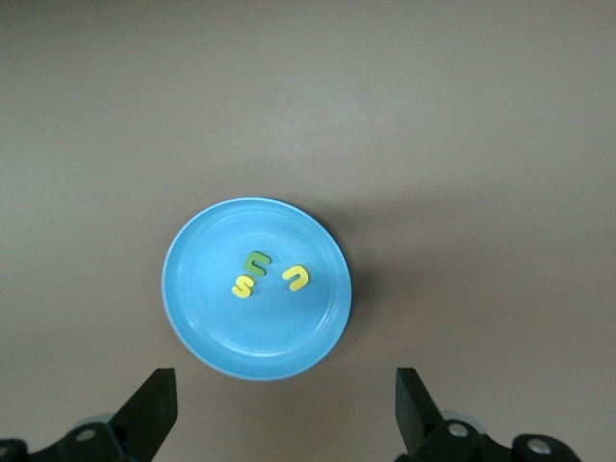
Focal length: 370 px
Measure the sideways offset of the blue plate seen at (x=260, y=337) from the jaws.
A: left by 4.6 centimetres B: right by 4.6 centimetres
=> A
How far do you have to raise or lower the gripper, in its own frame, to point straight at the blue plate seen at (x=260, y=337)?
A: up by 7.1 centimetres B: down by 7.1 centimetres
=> B
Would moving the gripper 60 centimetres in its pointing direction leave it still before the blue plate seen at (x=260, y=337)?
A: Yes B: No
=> B
